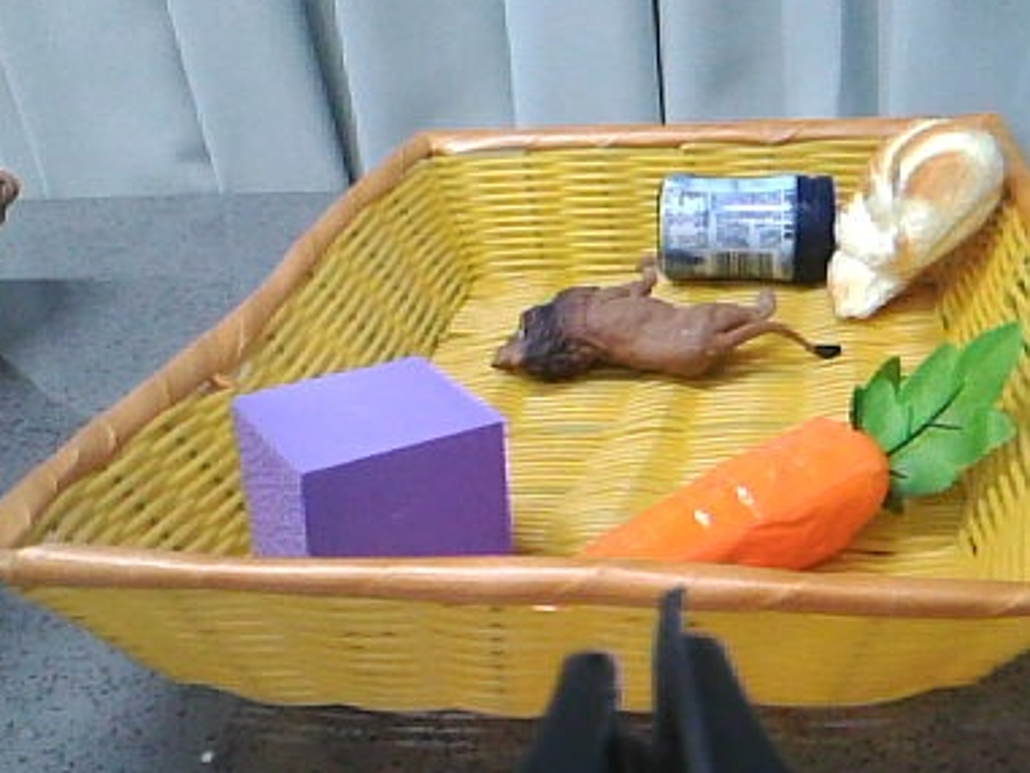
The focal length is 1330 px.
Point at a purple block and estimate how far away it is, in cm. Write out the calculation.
Location: (379, 458)
Endpoints: (241, 464), (503, 453)
Size in pixels = √((503 - 241)² + (464 - 453)²) = 262 px
Physical size ≈ 7.3 cm
Depth = focal length · physical size / size in pixels = 1330 · 7.3 / 262 = 37.1 cm
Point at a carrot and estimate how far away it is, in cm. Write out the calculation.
Location: (788, 504)
Endpoints: (793, 428), (856, 532)
Size in pixels = √((856 - 793)² + (532 - 428)²) = 122 px
Physical size ≈ 3.6 cm
Depth = focal length · physical size / size in pixels = 1330 · 3.6 / 122 = 39.2 cm
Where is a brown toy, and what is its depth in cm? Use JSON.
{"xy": [585, 328], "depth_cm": 53.2}
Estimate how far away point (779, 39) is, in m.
0.750
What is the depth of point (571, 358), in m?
0.533
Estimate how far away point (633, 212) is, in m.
0.641
